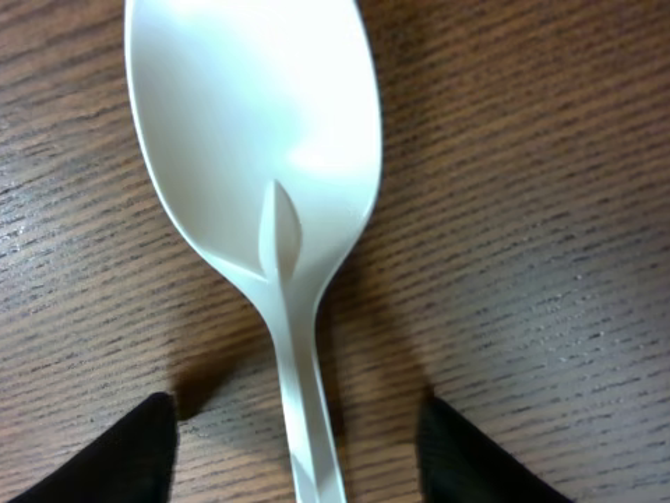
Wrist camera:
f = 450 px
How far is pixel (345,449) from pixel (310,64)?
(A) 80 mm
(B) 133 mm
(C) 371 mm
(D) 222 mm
(A)
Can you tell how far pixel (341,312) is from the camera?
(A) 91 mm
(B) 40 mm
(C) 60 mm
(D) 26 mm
(A)
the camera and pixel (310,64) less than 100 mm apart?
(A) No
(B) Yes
(B)
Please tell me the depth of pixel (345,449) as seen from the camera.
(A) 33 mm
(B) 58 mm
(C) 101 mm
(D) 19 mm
(C)
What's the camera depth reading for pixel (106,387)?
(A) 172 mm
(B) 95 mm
(B)
